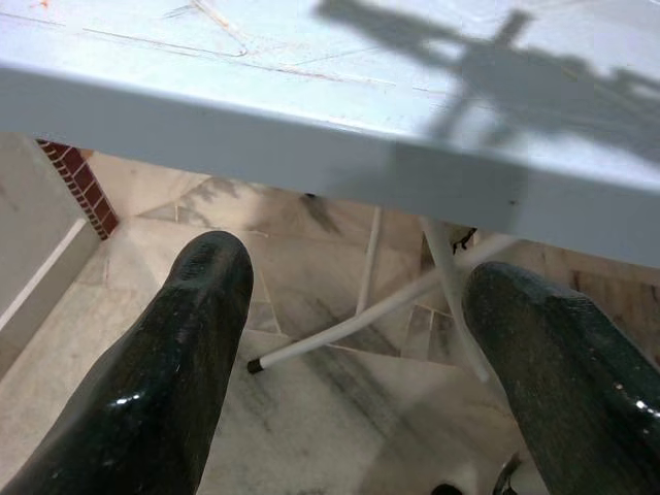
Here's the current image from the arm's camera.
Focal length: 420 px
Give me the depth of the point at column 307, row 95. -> about 0.169 m
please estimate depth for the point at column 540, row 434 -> about 0.072 m
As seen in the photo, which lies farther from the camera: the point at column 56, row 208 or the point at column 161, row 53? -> the point at column 56, row 208
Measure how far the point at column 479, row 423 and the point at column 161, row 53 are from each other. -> about 0.870 m
